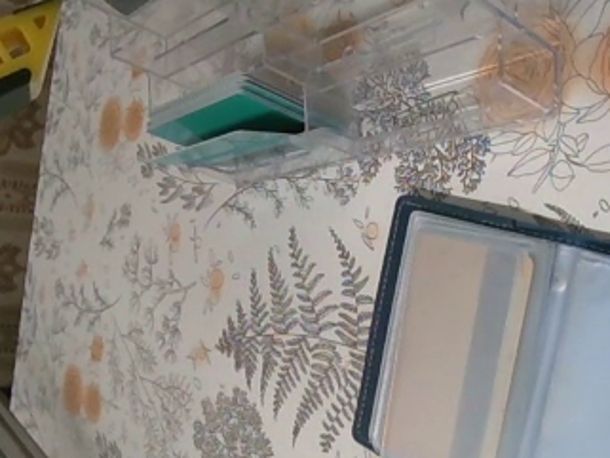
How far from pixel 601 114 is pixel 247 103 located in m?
0.140

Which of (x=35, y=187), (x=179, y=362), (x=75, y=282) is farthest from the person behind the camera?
(x=35, y=187)

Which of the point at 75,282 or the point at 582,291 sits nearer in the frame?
the point at 582,291

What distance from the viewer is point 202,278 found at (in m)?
0.422

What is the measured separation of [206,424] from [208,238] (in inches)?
4.08

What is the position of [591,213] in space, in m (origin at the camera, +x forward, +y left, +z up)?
(0.234, -0.091, 0.005)

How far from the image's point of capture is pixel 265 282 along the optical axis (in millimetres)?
373

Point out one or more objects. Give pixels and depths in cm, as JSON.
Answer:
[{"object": "card holder", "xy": [599, 411], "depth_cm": 21.5}, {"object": "tan credit card", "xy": [453, 363], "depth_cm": 26.0}]

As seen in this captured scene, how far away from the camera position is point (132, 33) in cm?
52.5

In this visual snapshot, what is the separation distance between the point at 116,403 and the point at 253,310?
0.572 feet

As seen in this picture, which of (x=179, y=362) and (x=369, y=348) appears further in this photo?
(x=179, y=362)

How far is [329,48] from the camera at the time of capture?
1.139 feet

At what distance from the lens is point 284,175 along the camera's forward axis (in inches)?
14.44

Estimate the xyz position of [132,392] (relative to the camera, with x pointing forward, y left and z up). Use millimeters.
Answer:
(481, 113, -107)

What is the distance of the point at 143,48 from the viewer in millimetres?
507

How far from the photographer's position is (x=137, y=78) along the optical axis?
515 mm

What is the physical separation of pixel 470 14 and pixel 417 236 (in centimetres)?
8.6

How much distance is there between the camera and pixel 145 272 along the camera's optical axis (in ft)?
1.576
